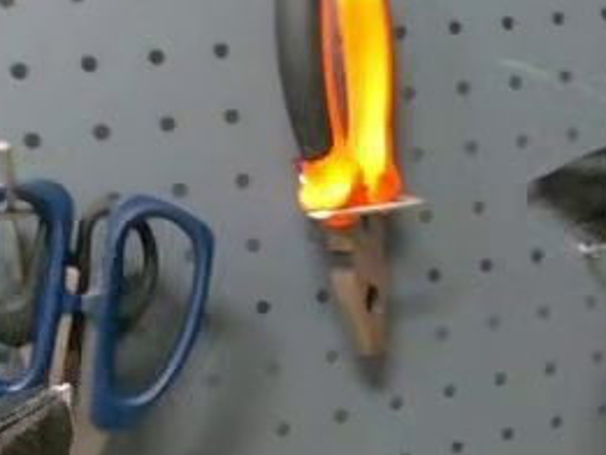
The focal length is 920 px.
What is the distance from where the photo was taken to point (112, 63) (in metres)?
0.348

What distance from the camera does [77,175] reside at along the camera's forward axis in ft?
1.121

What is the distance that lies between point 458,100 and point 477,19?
0.116 ft

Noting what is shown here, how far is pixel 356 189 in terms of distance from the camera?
34.5 cm

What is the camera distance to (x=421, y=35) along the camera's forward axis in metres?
0.389

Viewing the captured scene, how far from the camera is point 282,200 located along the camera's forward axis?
0.366 meters

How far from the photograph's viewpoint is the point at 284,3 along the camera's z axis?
0.354 m

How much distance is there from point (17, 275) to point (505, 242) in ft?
0.665

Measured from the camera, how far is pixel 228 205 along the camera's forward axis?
0.360m

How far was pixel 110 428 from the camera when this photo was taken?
320mm

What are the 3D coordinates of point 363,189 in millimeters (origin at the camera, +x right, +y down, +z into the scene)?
(22, -13, 347)

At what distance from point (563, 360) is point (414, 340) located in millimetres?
74

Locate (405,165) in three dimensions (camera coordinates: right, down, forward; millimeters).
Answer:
(42, -24, 384)

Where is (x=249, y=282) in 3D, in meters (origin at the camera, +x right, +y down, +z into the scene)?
(-0.021, 0.022, 0.361)

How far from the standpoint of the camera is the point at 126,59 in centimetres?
34.9

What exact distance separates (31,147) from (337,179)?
0.367 feet

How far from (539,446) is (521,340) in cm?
5.0

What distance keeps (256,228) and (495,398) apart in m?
0.131
